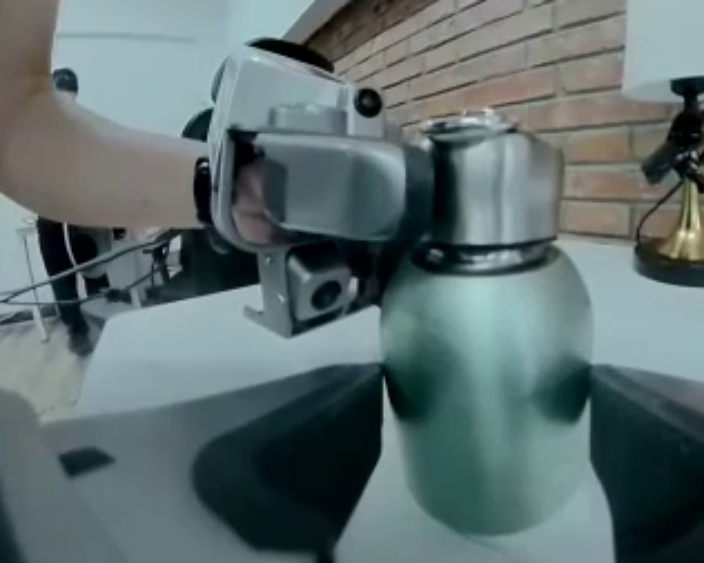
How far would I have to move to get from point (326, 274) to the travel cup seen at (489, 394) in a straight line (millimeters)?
117 millimetres
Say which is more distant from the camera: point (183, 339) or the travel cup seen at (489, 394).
Point (183, 339)
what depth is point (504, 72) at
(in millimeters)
498 millimetres
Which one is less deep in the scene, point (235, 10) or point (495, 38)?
Point (495, 38)
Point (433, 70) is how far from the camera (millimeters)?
669 millimetres
